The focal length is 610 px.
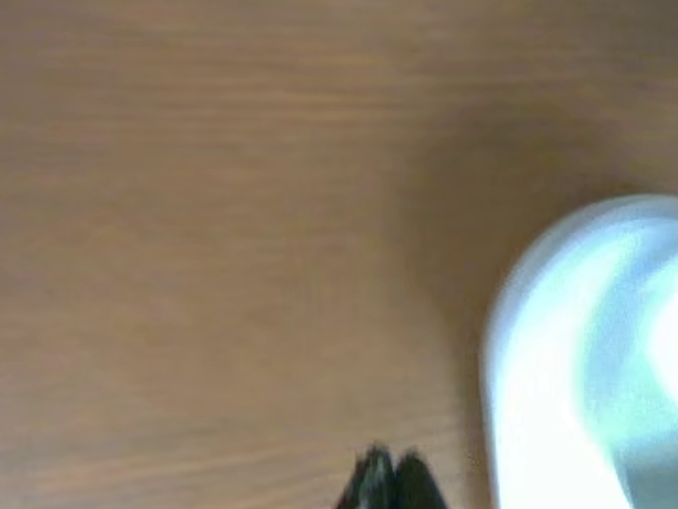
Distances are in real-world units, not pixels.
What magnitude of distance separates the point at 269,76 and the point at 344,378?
0.465ft

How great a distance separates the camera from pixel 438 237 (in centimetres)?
28.3

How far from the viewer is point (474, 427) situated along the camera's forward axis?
27.5 cm

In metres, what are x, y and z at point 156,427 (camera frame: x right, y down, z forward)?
(-0.077, 0.074, 0.267)

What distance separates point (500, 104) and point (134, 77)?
6.64 inches

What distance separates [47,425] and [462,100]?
9.17 inches

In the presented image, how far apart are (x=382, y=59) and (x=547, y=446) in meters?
0.190

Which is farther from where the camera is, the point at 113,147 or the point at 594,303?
the point at 113,147

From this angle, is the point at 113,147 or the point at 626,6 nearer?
the point at 113,147

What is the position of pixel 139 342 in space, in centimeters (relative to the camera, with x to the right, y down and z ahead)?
(-8.4, 3.8, 27.0)

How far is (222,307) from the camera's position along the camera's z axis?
0.898 feet

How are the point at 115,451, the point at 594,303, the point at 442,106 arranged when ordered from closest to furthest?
the point at 594,303
the point at 115,451
the point at 442,106

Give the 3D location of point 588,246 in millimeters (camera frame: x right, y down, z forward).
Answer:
(120, -4, 282)

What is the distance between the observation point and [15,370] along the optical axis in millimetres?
266

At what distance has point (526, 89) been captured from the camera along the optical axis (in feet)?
0.965

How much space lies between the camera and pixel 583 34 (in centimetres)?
30.0

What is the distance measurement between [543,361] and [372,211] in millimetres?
101

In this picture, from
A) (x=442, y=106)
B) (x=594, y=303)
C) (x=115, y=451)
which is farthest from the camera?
(x=442, y=106)

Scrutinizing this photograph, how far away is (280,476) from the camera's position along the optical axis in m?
0.268

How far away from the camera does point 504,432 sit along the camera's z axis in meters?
0.265

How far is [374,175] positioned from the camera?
0.285 meters

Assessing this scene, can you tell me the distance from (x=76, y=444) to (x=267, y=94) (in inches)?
6.76

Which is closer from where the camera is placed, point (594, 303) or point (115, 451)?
point (594, 303)
